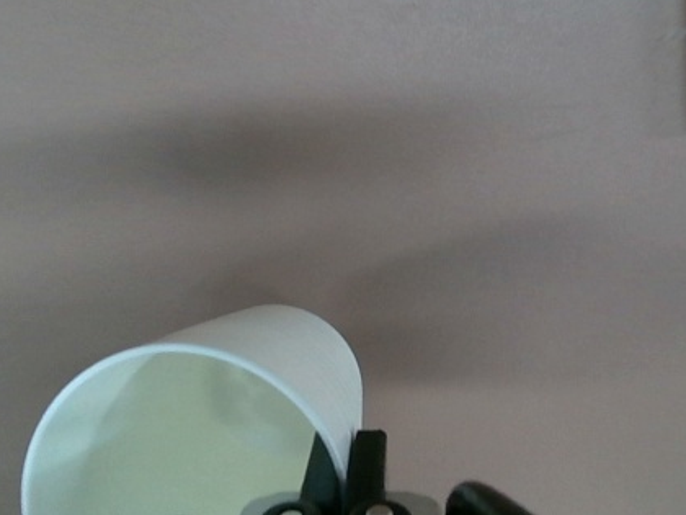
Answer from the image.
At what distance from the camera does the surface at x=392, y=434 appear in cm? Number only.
27.4

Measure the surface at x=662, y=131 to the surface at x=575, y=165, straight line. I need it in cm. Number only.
3.5

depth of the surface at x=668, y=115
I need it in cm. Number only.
22.5

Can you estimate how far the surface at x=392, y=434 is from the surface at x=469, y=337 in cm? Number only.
5.5

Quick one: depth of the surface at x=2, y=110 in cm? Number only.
24.1

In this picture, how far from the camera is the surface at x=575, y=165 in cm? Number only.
23.3

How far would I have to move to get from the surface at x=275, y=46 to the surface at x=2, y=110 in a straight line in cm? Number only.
10.5

